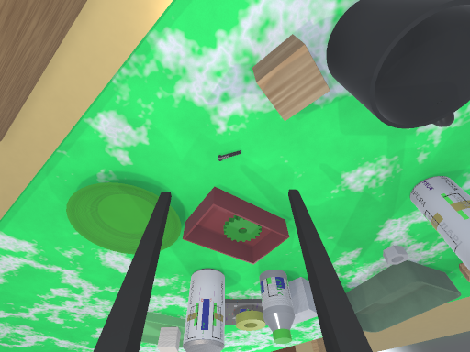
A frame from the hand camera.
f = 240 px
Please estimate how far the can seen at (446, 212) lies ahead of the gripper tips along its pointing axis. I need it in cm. about 5.4 centimeters
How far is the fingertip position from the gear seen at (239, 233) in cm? about 21.1 centimeters
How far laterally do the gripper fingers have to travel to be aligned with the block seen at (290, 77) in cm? right: 5.0 centimeters
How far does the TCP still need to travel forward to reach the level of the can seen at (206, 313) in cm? about 2.3 centimeters
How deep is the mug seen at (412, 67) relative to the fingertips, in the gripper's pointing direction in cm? about 9.3 centimeters
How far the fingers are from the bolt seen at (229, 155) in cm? about 11.6 centimeters
